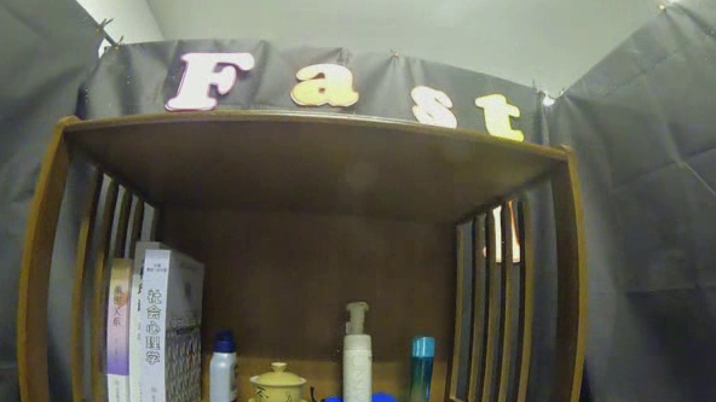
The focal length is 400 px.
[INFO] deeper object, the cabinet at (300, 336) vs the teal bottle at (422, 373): cabinet
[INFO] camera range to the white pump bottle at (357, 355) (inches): 20.7
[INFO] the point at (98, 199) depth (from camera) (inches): 16.7
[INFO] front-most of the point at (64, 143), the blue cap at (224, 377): point at (64, 143)
